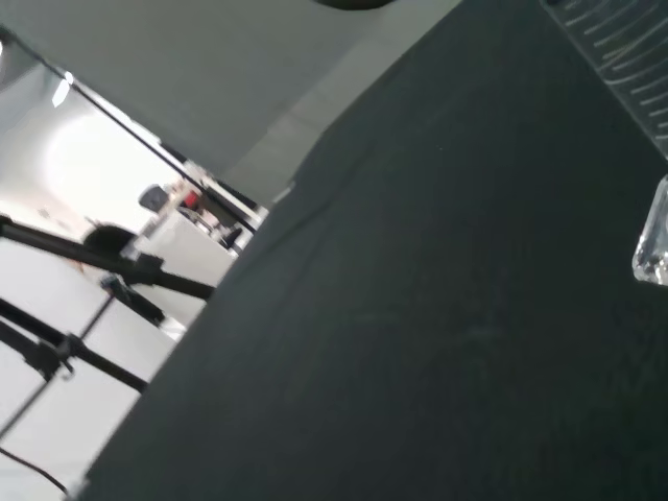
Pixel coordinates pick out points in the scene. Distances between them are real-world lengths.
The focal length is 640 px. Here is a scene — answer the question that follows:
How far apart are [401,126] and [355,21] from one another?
1.07 metres

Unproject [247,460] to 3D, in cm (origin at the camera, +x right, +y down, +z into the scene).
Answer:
(-4.2, 9.9, 30.3)

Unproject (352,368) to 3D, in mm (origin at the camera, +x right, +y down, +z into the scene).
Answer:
(7, 52, 280)

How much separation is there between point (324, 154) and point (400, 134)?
0.808 ft

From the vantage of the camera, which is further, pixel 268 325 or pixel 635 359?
pixel 268 325

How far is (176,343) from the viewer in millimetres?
655

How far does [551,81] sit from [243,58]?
1512 mm

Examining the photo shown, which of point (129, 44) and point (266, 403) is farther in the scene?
point (129, 44)

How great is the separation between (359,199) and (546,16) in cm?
17.4

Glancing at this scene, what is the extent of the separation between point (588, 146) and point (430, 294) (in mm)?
85

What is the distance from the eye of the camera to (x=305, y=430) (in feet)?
0.91

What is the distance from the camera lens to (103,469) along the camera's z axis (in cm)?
52.0

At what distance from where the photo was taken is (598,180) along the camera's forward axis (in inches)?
8.92

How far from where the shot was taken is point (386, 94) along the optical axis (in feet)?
2.28

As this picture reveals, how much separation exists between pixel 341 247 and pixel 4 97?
7.05 meters

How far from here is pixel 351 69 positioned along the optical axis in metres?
1.61

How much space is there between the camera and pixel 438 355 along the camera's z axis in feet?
0.76

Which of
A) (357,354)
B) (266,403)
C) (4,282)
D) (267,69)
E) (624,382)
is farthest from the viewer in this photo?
(4,282)

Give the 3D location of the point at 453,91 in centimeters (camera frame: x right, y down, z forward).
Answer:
(8.6, -11.9, 47.3)

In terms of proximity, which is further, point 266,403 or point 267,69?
point 267,69

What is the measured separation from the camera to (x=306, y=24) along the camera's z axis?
1564 millimetres

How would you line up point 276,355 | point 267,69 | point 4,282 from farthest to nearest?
point 4,282 → point 267,69 → point 276,355

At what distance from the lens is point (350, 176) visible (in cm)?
55.6
